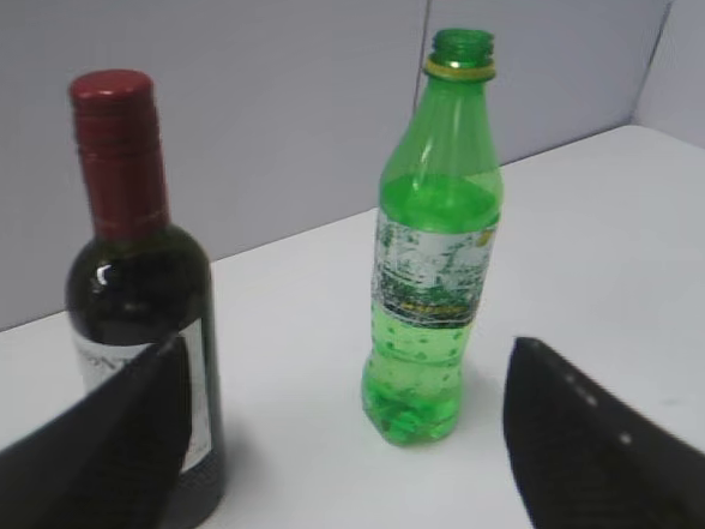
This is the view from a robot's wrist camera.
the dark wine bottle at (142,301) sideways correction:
Left by 7 cm
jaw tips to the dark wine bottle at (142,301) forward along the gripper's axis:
9 cm
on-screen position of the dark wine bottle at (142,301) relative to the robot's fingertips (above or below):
Above
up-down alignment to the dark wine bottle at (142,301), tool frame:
Down by 3 cm
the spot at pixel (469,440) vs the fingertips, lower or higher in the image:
Lower
